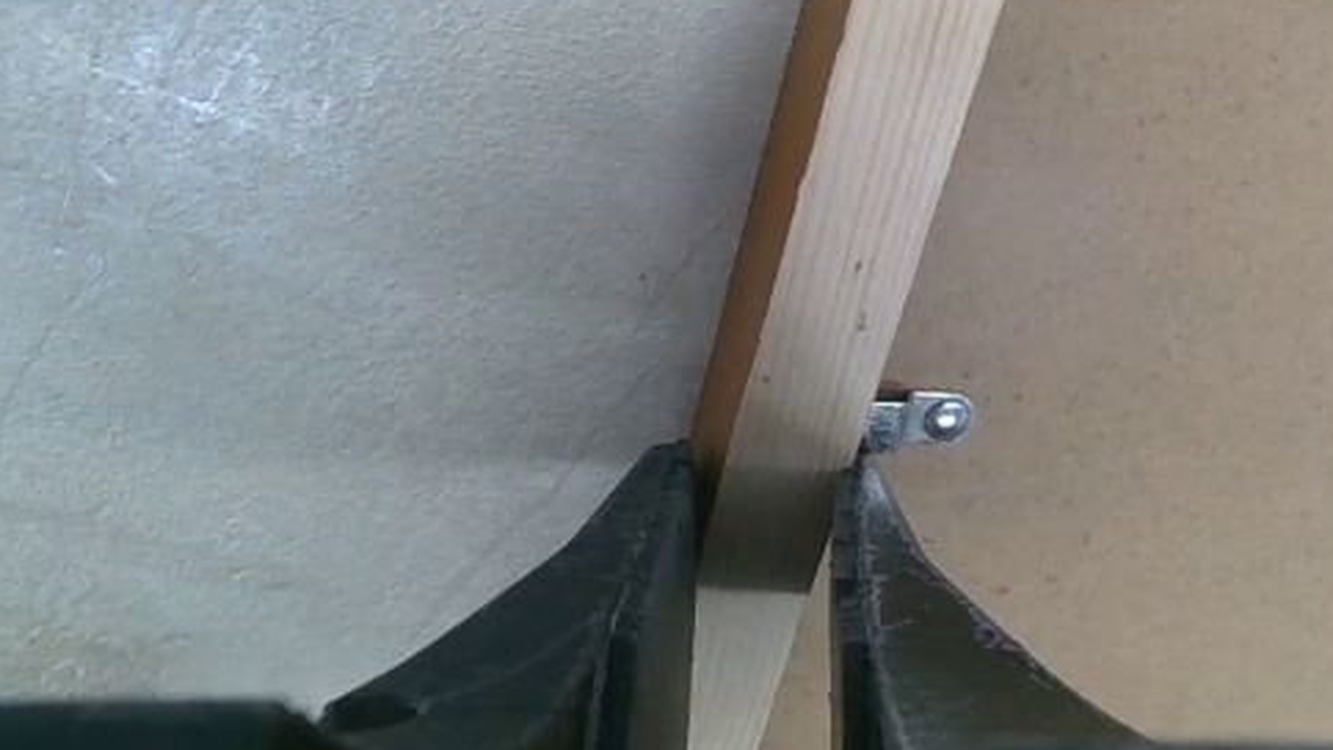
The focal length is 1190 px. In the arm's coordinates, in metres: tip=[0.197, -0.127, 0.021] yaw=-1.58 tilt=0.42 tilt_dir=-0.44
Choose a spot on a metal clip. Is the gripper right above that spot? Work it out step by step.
Metal clip: at (914, 417)
Going straight down, the gripper lands at: (768, 478)
Offset right in the picture ≈ 0.021 m
Offset up in the picture ≈ 0.002 m
Picture right, in the arm's axes = (cos(yaw), sin(yaw)) = (cos(-1.58), sin(-1.58)) = (-0.009, -1.000)
Picture up, in the arm's axes = (-sin(yaw), cos(yaw)) = (1.000, -0.009)
Move = offset right × picture right + offset up × picture up = 0.021 × (-0.009, -1.000) + 0.002 × (1.000, -0.009) = (0.002, -0.021) m
Target = tip + move = (0.197, -0.127) + (0.002, -0.021) = (0.199, -0.148) m
Length of the move = √(0.002² + (-0.021)²) = 0.021 m
Lined up (within 0.02 m)? 0.021 ≥ 0.02, so no
